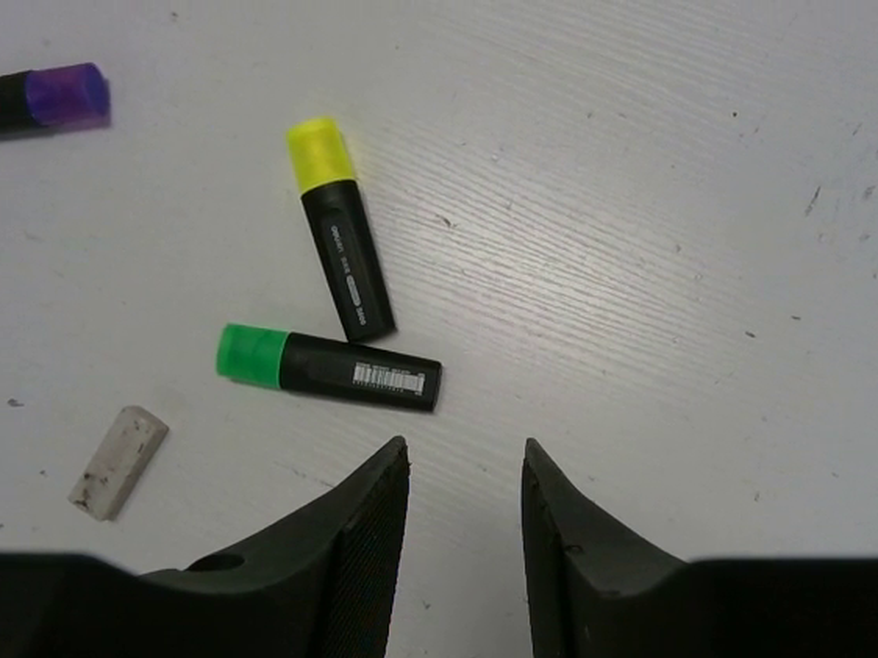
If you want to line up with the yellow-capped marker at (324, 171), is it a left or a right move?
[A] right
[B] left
B
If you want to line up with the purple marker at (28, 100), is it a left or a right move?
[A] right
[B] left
B
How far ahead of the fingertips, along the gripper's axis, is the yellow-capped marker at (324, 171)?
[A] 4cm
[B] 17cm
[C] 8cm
B
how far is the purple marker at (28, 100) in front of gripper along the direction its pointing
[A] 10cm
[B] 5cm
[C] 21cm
C
